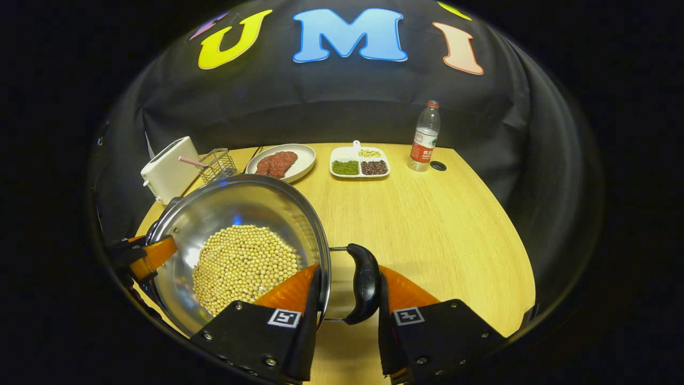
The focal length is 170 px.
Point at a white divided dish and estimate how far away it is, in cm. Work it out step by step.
Pixel: (345, 154)
Opposite edges: (330, 159), (387, 159)
Size in the image = 387 − 330 = 57 px
Actual size ≈ 15.9 cm
Depth = focal length × actual size / size in the image = 170 × 15.9 / 57 = 47.4 cm
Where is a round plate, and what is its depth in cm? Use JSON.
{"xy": [310, 156], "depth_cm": 47.8}
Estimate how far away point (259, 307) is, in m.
0.06
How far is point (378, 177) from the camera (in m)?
0.42
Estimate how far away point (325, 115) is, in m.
0.49
